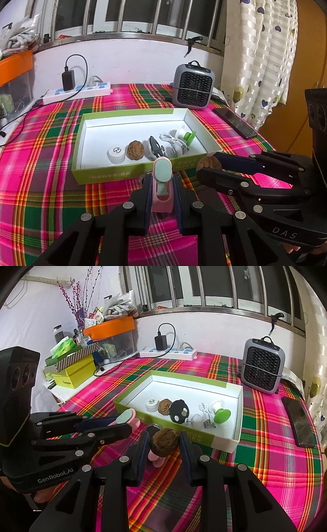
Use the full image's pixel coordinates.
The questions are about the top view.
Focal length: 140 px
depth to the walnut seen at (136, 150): 0.205 meters.
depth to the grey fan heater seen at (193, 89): 0.371 meters.
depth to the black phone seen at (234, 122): 0.383 meters.
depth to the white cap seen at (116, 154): 0.198 meters.
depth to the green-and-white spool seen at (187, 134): 0.258 meters.
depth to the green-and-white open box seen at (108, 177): 0.170 meters.
